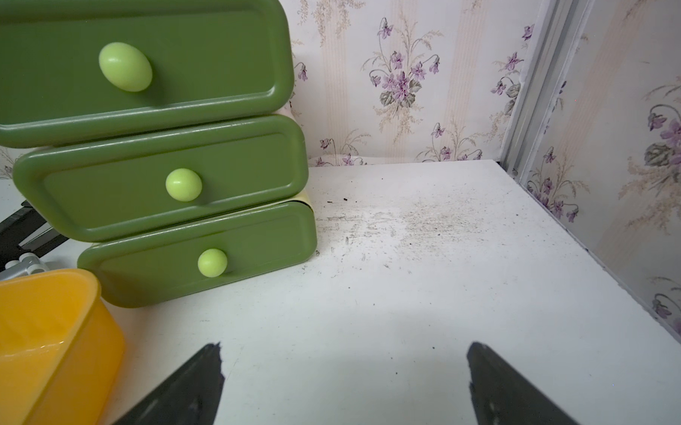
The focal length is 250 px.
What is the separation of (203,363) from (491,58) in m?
0.527

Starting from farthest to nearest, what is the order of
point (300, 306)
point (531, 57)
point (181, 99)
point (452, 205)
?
point (531, 57)
point (452, 205)
point (300, 306)
point (181, 99)

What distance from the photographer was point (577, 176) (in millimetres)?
359

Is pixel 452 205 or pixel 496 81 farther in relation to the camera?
pixel 496 81

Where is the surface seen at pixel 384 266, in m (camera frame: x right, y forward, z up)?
(0.047, 0.273, -0.054)

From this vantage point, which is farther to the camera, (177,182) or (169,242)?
(169,242)

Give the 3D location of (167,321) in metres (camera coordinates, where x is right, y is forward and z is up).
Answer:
(-0.160, 0.233, -0.094)

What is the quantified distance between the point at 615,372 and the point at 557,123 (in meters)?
0.348

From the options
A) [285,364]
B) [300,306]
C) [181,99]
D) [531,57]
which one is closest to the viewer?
[181,99]

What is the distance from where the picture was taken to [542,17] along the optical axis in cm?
39.3

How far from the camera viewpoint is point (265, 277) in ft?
0.887

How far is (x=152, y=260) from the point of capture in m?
0.221

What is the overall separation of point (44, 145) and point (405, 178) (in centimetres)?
39.0

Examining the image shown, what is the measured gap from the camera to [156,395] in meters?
0.069

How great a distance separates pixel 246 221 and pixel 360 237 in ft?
0.452

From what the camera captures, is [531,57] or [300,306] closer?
[300,306]

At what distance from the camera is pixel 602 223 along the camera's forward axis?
324 mm

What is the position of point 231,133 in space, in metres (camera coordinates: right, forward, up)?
(-0.085, 0.196, 0.057)

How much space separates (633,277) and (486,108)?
303mm

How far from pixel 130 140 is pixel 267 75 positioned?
10.5 centimetres

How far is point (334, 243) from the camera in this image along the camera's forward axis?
0.305 m

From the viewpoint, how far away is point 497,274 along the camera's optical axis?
257 millimetres

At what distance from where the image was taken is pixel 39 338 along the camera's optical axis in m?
0.218
